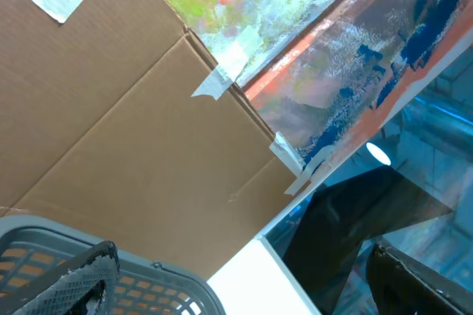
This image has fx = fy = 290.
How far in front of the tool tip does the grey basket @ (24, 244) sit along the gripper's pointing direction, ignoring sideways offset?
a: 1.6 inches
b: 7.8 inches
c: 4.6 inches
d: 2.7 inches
b
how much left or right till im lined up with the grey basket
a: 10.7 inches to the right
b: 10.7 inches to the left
b
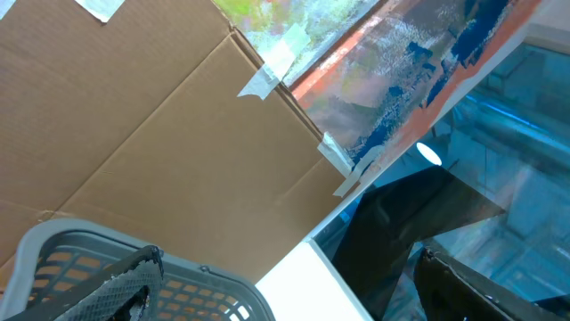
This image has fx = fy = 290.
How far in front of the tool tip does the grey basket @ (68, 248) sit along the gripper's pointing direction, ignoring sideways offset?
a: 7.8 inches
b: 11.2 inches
a
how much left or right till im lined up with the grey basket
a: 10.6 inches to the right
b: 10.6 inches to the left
b
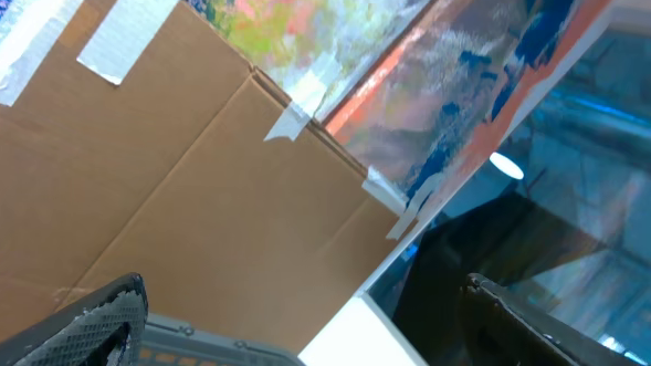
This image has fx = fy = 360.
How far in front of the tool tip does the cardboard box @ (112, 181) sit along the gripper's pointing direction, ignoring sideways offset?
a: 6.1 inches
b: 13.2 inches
b
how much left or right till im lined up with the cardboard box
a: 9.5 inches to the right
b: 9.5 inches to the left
b
